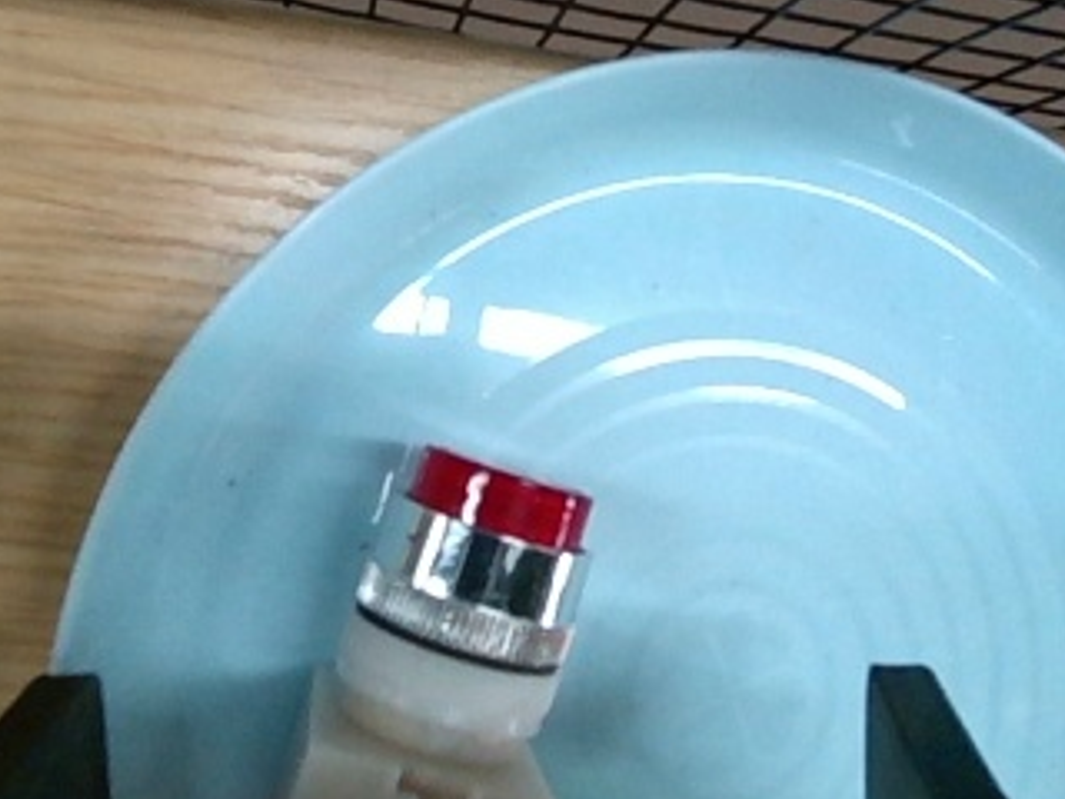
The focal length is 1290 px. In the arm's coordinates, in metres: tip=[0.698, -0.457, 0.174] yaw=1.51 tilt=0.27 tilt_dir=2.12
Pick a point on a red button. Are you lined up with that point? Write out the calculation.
Red button: pixel (444, 677)
Going straight down, the gripper lands at: (492, 698)
Offset right in the picture ≈ -0.006 m
Offset up in the picture ≈ 0.006 m
Picture right, in the arm's axes = (cos(yaw), sin(yaw)) = (cos(1.51), sin(1.51)) = (0.061, 0.998)
Picture up, in the arm's axes = (-sin(yaw), cos(yaw)) = (-0.998, 0.061)
Move = offset right × picture right + offset up × picture up = -0.006 × (0.061, 0.998) + 0.006 × (-0.998, 0.061) = (-0.006, -0.006) m
Goal = tip + move = (0.698, -0.457) + (-0.006, -0.006) = (0.692, -0.463) m
Distance to move = √((-0.006)² + (-0.006)²) = 0.008 m
Lined up (within 0.02 m)? 0.008 < 0.02, so yes
